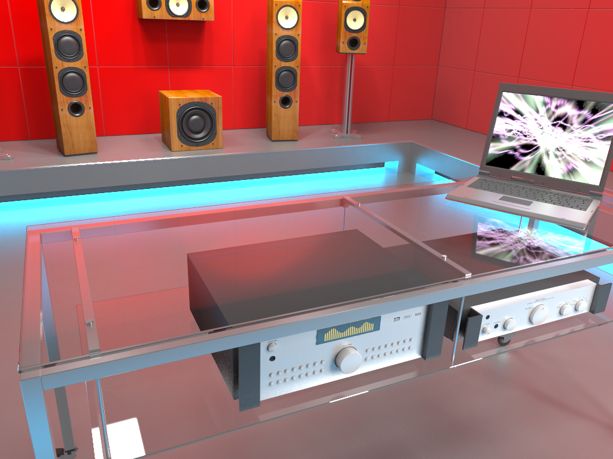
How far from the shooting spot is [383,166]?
440cm

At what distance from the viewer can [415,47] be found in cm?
481

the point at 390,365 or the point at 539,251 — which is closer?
the point at 390,365

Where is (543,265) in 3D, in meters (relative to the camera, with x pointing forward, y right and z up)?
(1.10, 0.49, -0.07)

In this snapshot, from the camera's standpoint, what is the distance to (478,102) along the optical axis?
4569 mm

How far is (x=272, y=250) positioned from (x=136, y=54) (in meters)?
3.28

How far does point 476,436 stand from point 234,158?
2.52 metres

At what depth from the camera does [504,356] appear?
1952mm

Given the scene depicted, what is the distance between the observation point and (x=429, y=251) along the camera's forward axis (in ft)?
3.61

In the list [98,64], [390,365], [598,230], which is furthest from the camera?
[98,64]

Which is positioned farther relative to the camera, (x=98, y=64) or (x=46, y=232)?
(x=98, y=64)

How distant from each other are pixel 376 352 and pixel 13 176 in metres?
2.81

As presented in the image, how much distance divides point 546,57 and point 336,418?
3.36m

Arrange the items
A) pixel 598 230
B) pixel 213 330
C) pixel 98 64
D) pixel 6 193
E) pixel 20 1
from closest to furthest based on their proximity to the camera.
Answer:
pixel 213 330 → pixel 598 230 → pixel 6 193 → pixel 20 1 → pixel 98 64

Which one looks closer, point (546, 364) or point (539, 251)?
point (539, 251)

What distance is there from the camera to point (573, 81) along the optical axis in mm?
3710

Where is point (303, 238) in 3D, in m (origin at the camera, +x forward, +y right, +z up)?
(1.15, -0.01, -0.02)

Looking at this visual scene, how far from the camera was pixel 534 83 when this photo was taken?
4016 millimetres

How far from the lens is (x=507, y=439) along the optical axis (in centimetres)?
156

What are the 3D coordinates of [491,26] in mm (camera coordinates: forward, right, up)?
(4325, 1509, 1656)

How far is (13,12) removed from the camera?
3454 millimetres

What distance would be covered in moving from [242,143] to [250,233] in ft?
9.36

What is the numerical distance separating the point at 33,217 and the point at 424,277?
108 inches
